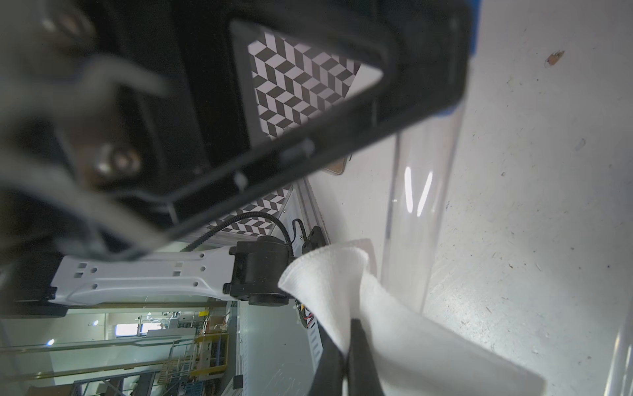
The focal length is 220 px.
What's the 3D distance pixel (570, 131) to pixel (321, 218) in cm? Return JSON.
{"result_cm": 32.6}
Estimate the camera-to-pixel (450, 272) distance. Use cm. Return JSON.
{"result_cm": 20.8}
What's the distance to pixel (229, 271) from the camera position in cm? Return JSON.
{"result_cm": 29.0}
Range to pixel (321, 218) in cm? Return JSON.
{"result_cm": 41.6}
